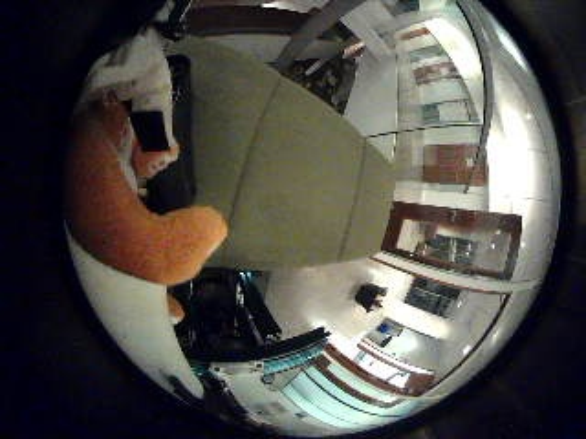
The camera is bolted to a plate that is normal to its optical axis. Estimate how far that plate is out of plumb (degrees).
56 deg
